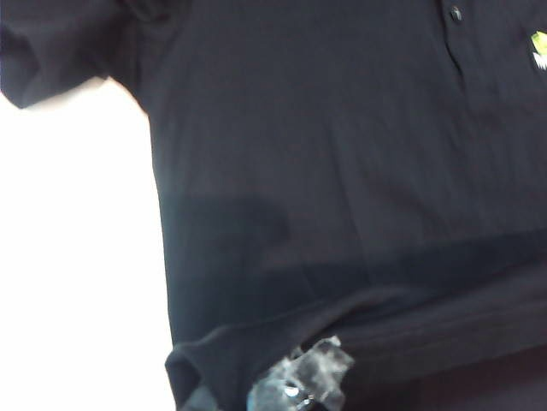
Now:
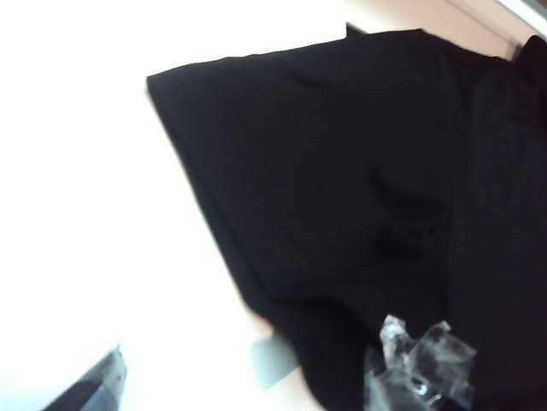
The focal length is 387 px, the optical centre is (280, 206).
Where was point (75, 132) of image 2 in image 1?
out of view
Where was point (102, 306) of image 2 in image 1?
out of view
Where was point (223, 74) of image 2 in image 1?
out of view
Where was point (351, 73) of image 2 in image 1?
out of view
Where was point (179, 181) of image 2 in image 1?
out of view
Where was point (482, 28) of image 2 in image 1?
out of view
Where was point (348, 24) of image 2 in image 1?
out of view
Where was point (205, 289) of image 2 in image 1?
out of view
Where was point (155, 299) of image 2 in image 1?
out of view
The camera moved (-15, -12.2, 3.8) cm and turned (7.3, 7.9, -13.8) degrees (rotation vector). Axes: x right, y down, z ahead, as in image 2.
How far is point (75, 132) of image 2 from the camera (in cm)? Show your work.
Match in image 1: out of view, so can't triangulate
Depth by eye ≈ 13.3 cm
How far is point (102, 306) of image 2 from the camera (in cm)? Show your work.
Match in image 1: out of view, so can't triangulate
Depth by eye ≈ 12.2 cm
